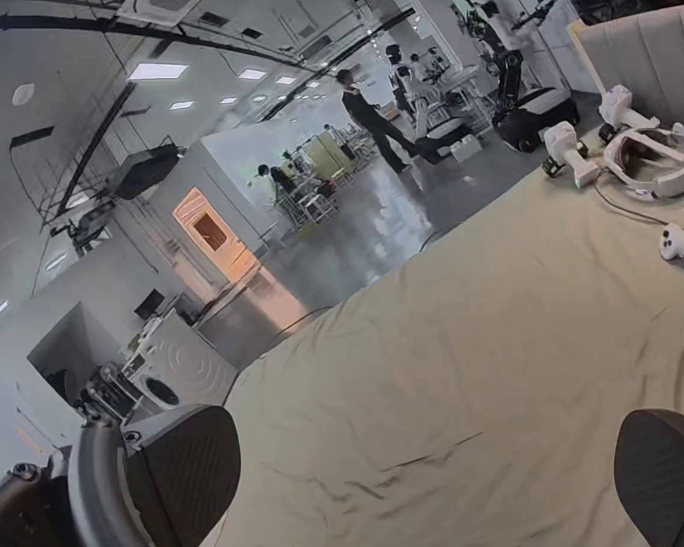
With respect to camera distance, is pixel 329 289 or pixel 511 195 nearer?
pixel 511 195

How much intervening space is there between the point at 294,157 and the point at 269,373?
21.503 feet

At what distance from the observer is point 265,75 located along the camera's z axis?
6790mm

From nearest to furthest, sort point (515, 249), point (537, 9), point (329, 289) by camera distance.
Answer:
point (515, 249), point (537, 9), point (329, 289)

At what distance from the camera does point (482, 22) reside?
190.1 cm

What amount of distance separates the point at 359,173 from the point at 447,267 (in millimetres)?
6286

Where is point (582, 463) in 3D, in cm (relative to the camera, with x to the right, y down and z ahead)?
(29.5, 26.6, 32.4)

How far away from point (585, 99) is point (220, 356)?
4.076 meters

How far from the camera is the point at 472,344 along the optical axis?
25.70 inches

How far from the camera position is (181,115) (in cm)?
693.0

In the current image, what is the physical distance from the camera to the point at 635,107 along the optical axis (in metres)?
0.649

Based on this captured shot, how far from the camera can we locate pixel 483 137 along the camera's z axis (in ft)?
11.275

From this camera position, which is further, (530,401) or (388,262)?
(388,262)

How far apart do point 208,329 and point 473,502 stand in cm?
629.4

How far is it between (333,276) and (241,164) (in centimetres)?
526.4

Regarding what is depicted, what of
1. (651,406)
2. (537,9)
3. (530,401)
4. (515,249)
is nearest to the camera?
(651,406)

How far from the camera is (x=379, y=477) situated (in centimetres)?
56.5

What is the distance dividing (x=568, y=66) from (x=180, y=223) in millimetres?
8139

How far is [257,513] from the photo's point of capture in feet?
2.336

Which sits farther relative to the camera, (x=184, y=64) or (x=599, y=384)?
(x=184, y=64)

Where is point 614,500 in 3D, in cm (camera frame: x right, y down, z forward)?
(29.9, 29.2, 25.4)

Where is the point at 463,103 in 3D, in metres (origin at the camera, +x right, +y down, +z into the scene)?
(1.596, -2.374, 4.088)

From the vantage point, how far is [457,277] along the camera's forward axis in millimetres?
881
